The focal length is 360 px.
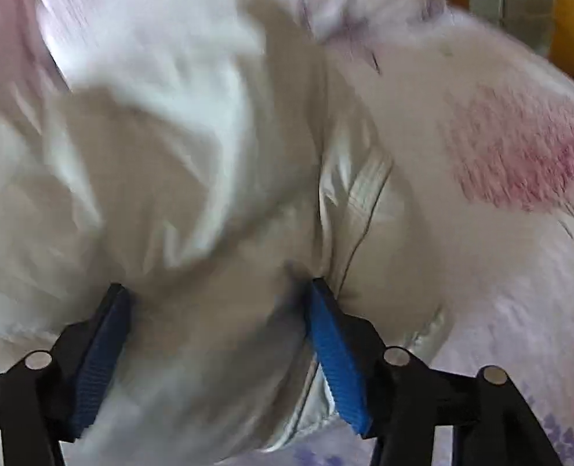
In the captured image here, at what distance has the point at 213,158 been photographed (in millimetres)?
119

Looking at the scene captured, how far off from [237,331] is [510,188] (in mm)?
179

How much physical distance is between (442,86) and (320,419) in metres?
0.30

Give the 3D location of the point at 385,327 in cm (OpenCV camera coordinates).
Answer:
(3.2, 3.0, 11.0)

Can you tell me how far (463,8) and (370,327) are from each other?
71.6cm

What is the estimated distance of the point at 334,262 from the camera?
118 millimetres

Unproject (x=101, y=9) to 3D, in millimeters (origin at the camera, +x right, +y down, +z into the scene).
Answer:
(-185, -234, 282)

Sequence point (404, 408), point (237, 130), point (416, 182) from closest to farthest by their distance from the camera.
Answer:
1. point (404, 408)
2. point (237, 130)
3. point (416, 182)

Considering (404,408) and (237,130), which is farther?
(237,130)

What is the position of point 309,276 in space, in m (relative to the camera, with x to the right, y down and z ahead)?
(0.007, 0.014, 0.114)

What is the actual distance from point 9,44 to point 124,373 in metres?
0.46

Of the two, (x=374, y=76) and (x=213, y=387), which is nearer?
(x=213, y=387)

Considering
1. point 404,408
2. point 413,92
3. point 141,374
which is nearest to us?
point 404,408

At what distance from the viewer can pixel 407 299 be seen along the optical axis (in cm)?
11.4

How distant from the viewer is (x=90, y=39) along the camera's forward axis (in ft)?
0.97

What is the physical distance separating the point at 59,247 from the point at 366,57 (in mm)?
354

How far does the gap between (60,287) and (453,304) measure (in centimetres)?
14.6

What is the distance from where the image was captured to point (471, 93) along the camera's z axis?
0.28 metres

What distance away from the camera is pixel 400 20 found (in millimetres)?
357

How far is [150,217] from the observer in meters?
0.11

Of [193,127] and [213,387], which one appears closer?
[213,387]

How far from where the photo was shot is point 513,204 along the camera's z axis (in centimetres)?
17.2

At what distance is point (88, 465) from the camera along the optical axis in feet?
0.28
